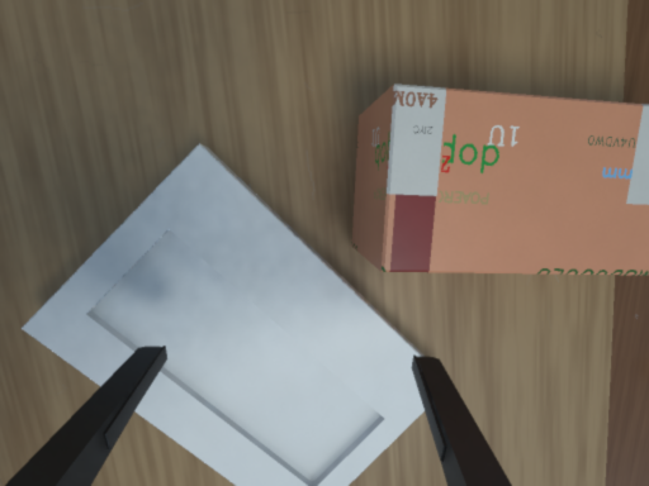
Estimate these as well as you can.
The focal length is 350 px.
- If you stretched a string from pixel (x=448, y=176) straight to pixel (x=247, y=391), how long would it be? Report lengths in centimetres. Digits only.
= 11.5
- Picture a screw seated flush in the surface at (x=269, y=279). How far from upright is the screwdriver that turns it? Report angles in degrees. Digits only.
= 0
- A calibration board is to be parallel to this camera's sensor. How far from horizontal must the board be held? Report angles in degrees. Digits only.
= 11
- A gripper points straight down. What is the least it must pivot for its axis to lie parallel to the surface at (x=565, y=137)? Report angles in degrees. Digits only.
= 90
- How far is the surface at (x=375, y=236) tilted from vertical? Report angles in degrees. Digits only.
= 0
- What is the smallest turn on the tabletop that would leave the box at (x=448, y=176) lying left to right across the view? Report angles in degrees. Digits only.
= 2
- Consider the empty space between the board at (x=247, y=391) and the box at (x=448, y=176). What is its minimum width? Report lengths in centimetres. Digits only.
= 1.2
